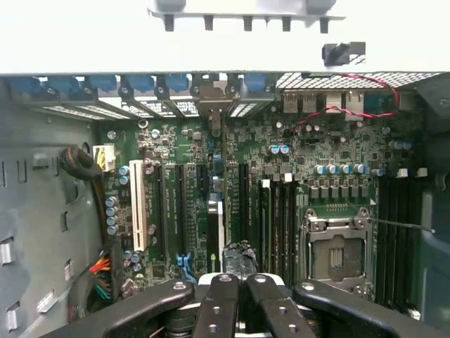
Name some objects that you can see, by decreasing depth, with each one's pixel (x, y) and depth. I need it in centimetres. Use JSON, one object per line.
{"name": "green computer motherboard", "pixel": [296, 199], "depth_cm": 27.6}
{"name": "blue capacitor", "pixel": [379, 172], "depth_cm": 27.5}
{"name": "blue capacitor", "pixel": [358, 168], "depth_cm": 27.1}
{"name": "blue capacitor", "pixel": [345, 169], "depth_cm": 27.1}
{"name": "blue capacitor", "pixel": [331, 169], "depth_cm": 27.1}
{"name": "blue capacitor", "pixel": [320, 170], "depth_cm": 27.0}
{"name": "blue capacitor", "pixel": [136, 256], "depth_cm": 27.0}
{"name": "blue capacitor", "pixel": [127, 254], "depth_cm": 26.9}
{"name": "blue capacitor", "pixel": [111, 230], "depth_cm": 26.6}
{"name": "blue capacitor", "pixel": [110, 221], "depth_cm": 26.4}
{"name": "blue capacitor", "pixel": [124, 180], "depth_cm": 26.3}
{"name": "blue capacitor", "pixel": [124, 170], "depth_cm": 26.3}
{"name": "white expansion slot", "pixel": [139, 217], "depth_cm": 26.2}
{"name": "blue capacitor", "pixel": [255, 82], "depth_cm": 15.0}
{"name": "blue capacitor", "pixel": [177, 82], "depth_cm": 14.9}
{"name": "blue capacitor", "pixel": [105, 83], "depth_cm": 14.7}
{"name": "blue capacitor", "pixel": [29, 85], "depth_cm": 14.7}
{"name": "blue capacitor", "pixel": [143, 83], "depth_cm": 14.6}
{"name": "blue capacitor", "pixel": [67, 84], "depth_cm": 14.6}

